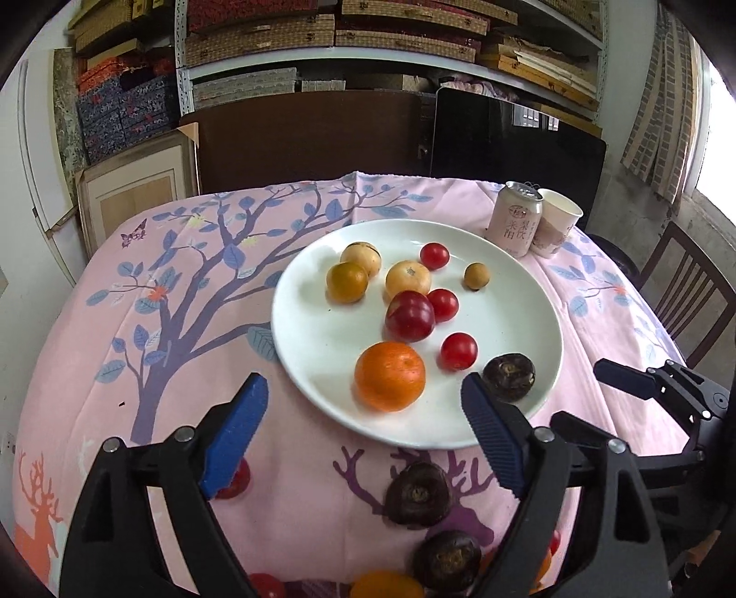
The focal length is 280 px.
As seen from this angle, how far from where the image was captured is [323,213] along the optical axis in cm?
37.8

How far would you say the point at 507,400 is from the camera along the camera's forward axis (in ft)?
0.592

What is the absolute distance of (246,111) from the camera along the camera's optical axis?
0.759 m

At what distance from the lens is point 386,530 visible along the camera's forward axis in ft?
0.435

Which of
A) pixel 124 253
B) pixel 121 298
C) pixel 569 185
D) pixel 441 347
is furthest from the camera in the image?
pixel 569 185

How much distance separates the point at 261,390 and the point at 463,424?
0.458 feet

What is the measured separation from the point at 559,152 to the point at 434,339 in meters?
1.227

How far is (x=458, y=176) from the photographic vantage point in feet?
3.111

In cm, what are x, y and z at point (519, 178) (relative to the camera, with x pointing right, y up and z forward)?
(64.4, 51.7, 96.2)

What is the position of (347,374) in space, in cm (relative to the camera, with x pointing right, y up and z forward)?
(-1.3, -5.3, 20.7)

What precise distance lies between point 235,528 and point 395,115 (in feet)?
3.647

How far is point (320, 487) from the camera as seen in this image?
0.152 meters

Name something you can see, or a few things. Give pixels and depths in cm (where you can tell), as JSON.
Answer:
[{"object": "white plate", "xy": [313, 340], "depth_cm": 22.3}, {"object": "paper cup", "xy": [554, 223], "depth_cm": 30.2}, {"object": "can", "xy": [514, 224], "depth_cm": 30.7}, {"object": "cherry tomato", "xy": [237, 481]}, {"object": "plum", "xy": [409, 315], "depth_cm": 20.8}, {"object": "orange", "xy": [390, 375], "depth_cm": 16.6}]

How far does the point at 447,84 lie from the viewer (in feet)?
2.708

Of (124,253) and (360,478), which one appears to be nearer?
(360,478)

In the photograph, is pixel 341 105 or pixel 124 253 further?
pixel 341 105

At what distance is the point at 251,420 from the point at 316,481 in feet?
0.306

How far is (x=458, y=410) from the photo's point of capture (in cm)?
18.7
